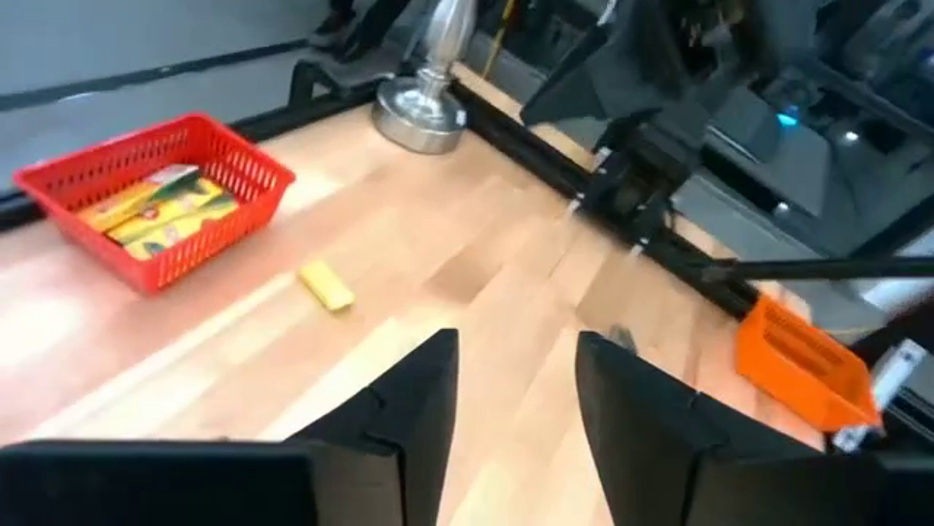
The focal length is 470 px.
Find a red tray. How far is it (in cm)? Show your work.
Pixel: (69, 181)
Opposite edges: (74, 239), (238, 138)
Size in the image = √((238 − 74)² + (239 − 138)²) = 193 px
Real size ≈ 15.2 cm
Distance from the camera = focal length × real size ÷ size in the image = 470 × 15.2 ÷ 193 = 37.0 cm
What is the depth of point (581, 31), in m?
1.023
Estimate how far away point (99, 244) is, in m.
0.323
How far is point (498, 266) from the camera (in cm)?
53.8
